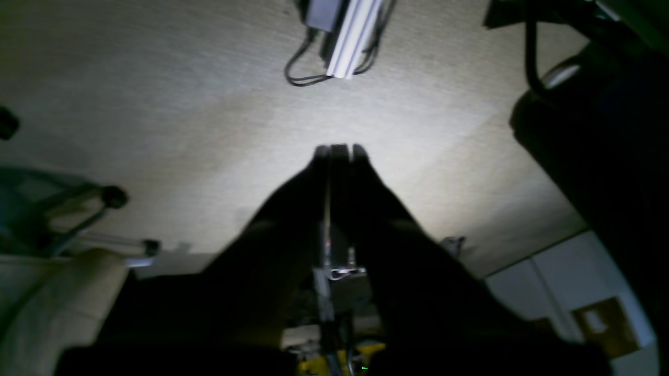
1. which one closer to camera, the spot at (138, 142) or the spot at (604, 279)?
the spot at (138, 142)
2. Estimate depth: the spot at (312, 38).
642 mm
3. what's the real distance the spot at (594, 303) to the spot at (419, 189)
2121 mm
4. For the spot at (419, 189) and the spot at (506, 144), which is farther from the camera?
the spot at (419, 189)
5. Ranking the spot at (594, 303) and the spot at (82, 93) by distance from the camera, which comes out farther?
the spot at (594, 303)
